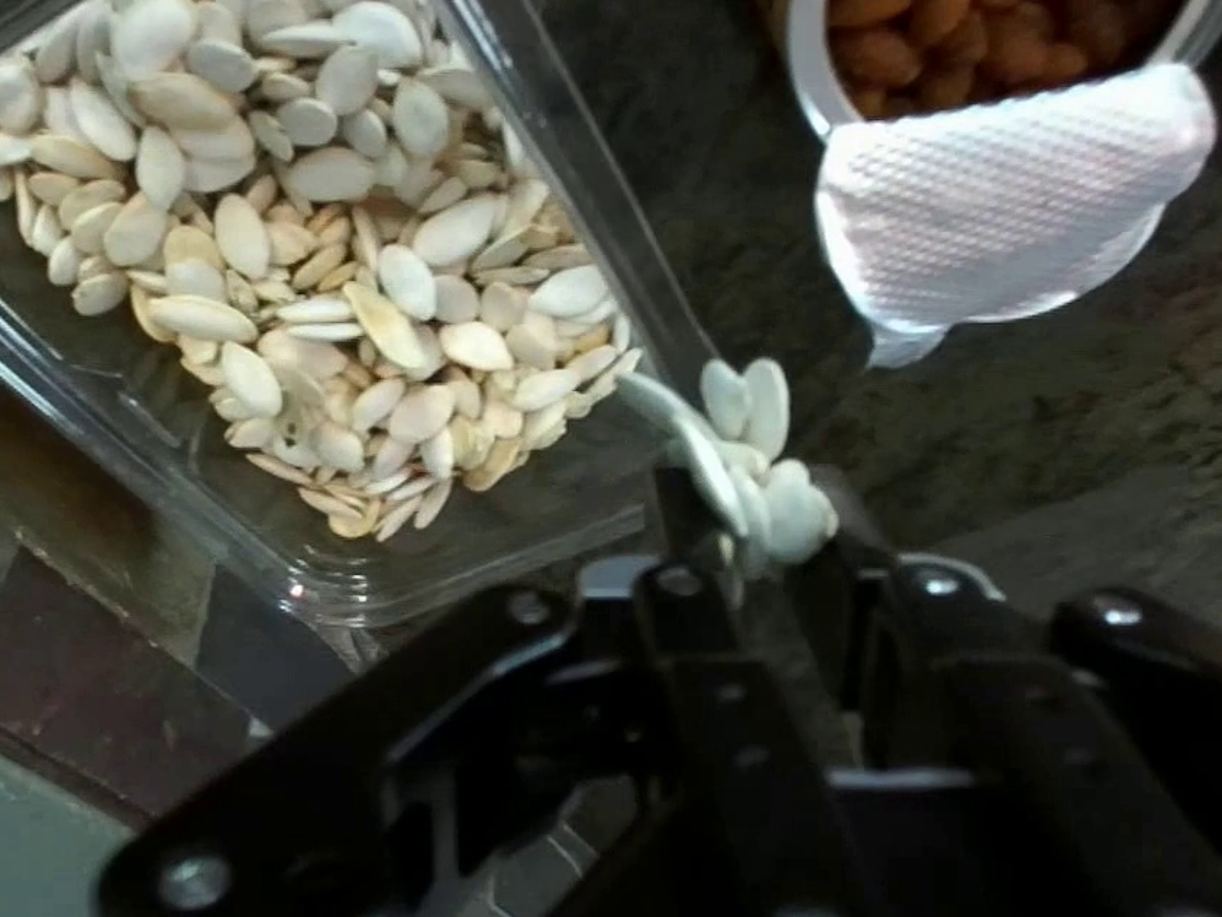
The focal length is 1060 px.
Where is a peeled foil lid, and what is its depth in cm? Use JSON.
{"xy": [993, 202], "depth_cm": 21.8}
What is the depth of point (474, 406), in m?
0.28
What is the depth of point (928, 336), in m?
0.25
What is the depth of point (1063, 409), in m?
0.36
